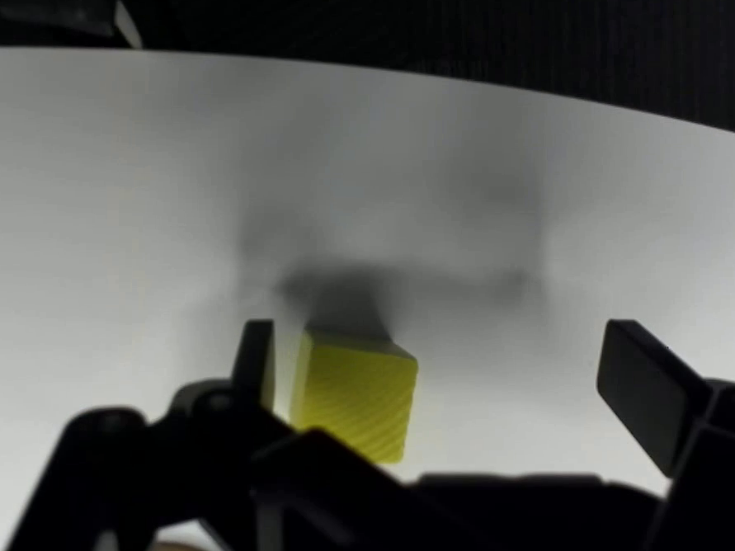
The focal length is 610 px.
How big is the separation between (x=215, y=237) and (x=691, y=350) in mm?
165

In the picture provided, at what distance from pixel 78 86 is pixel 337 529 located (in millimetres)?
153

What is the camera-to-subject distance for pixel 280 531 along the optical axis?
0.10m

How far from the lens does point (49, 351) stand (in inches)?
6.91

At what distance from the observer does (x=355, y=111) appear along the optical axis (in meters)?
0.19

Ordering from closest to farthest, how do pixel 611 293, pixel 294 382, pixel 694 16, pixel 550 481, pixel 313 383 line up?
pixel 550 481
pixel 313 383
pixel 294 382
pixel 611 293
pixel 694 16

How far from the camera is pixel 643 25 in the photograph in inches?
42.08

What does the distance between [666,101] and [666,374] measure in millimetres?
1103

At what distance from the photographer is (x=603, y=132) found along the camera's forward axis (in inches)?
8.16

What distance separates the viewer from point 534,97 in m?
0.20

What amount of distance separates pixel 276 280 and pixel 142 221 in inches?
1.76

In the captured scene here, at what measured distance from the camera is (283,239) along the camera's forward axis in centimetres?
18.8

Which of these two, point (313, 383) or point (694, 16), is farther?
point (694, 16)

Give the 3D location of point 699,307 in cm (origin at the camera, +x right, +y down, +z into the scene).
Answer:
(11.2, 1.1, 21.6)

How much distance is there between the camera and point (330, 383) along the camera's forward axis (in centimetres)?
17.0

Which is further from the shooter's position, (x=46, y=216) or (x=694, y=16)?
(x=694, y=16)

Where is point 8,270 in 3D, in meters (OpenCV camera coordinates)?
(-0.107, -0.002, 0.172)

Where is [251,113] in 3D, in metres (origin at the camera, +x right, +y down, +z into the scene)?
(-0.036, -0.050, 0.184)

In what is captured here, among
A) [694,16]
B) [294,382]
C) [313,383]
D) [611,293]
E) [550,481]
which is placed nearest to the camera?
[550,481]

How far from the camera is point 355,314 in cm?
19.5

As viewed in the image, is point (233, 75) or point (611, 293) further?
point (611, 293)

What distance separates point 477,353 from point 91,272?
124mm

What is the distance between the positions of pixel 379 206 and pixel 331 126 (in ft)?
0.10
